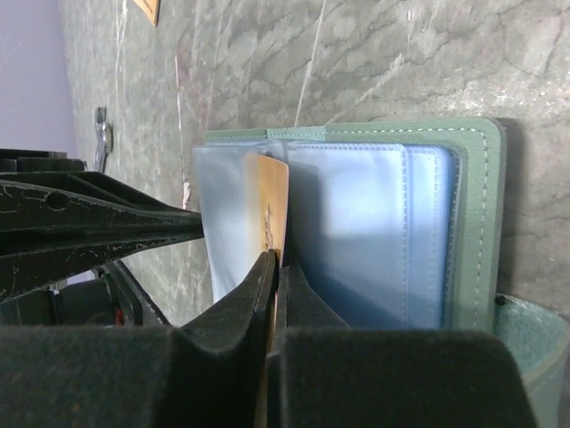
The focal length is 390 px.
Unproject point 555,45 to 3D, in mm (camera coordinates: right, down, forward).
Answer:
(54, -34, 76)

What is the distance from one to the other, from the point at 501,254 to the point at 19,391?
0.094 m

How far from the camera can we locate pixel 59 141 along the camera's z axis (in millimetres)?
682

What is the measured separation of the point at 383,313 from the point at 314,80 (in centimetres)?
8.3

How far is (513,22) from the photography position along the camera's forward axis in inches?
3.21

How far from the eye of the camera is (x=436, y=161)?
94 millimetres

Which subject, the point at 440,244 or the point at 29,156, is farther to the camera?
the point at 29,156

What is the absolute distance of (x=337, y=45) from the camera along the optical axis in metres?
0.126

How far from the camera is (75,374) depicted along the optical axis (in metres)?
0.031

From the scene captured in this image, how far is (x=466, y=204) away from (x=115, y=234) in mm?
162

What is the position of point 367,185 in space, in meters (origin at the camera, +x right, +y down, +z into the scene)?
(0.024, -0.008, 0.114)

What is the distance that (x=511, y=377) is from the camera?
0.030 meters

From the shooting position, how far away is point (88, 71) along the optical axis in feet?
1.606

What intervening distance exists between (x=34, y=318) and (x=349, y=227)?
1.415 feet

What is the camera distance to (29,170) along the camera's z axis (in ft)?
0.629

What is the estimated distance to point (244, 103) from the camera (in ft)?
0.594

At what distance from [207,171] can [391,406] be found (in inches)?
6.97

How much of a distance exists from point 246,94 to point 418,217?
0.360 ft

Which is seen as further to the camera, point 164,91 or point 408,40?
point 164,91

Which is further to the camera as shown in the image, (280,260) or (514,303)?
(280,260)

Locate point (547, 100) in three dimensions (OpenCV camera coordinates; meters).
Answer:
(0.054, -0.024, 0.078)

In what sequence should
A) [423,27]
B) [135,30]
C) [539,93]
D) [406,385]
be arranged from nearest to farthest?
[406,385] → [539,93] → [423,27] → [135,30]

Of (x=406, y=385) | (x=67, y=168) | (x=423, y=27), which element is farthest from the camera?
(x=67, y=168)
